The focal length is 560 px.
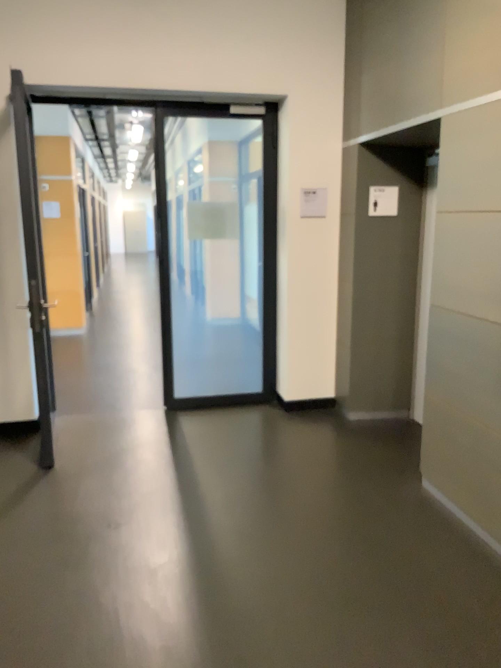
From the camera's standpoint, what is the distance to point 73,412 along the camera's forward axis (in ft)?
14.9

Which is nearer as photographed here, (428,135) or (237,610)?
(237,610)

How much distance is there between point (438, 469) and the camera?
313cm

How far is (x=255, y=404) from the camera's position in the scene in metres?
4.86

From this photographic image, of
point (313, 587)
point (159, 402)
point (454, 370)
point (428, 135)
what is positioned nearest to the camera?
point (313, 587)

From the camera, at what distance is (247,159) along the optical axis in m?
4.50

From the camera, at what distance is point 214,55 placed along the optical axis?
13.2 feet

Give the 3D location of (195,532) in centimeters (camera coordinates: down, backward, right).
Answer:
(105, -287, -27)

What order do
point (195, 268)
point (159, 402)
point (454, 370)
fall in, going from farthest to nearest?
point (159, 402) > point (195, 268) > point (454, 370)

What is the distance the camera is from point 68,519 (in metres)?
3.01

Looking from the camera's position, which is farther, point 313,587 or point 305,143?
point 305,143

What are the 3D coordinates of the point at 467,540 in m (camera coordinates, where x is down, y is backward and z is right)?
(1.06, -2.81, 1.08)

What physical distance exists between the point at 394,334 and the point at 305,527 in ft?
6.22

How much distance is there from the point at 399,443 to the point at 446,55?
8.14ft

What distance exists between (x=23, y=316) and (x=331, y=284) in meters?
2.33

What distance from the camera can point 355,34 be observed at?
13.2 ft

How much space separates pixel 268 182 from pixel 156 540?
2805 mm

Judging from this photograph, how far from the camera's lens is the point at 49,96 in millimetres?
3885

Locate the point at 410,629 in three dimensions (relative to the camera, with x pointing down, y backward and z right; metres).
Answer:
(1.18, -2.20, 0.63)

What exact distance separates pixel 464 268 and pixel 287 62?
2.24 metres

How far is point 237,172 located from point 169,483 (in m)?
2.46

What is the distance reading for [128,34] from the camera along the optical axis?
12.7 feet

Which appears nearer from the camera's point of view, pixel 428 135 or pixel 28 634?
pixel 28 634
